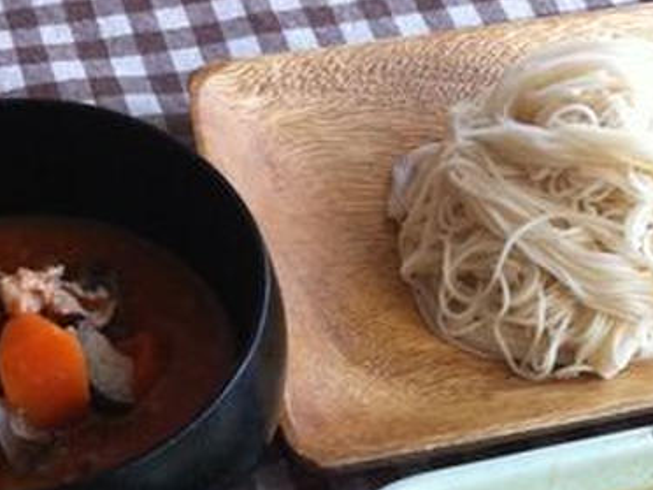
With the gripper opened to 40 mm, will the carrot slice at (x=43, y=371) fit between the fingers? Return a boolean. True
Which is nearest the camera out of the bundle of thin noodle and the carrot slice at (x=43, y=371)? The carrot slice.
